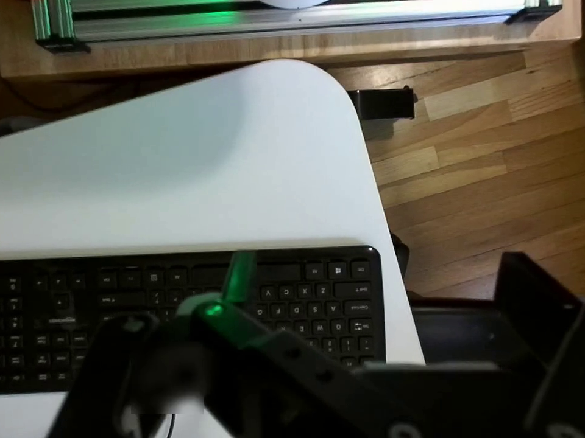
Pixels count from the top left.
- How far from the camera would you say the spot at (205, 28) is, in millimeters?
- about 427 mm
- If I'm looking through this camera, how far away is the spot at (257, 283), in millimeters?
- about 460 mm
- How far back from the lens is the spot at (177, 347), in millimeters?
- about 110 mm
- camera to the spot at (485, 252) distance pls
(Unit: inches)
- about 47.6 in
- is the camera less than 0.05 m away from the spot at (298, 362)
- no
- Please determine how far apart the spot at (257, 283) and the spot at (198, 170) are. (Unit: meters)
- about 0.134 m
